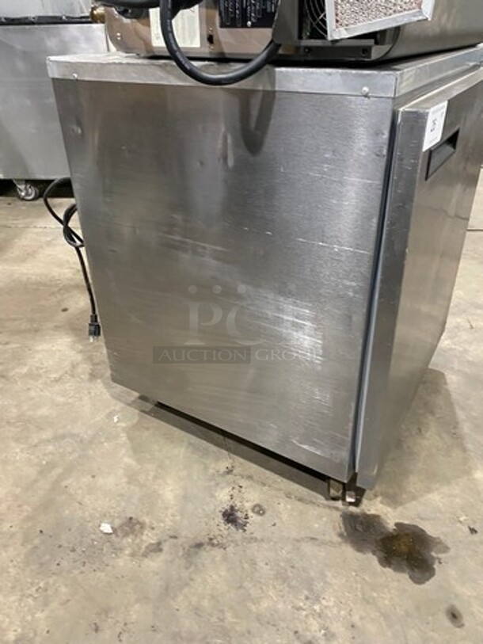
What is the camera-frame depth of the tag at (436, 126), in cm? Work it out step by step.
Opposite edges: (446, 101), (423, 152)
Actual size across the view ≈ 7.6 cm
Size in the image = √((446 - 423)² + (152 - 101)²) = 56 px
Focal length ≈ 480 px
Distance = focal length × actual size / size in the image = 480 × 7.6 / 56 = 65.1 cm
